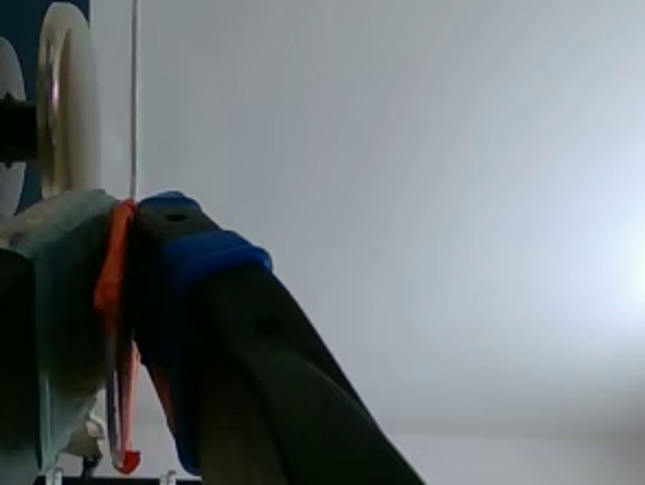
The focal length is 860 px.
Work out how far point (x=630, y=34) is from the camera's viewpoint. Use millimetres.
Maybe 1327 mm.
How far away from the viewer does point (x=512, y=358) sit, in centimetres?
224.9 cm.
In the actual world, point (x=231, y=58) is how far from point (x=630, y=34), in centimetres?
Around 59.7 cm.
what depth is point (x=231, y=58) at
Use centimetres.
131.4 cm, roughly.
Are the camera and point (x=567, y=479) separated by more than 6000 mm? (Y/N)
N
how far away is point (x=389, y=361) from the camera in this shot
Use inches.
That's 88.6 in.
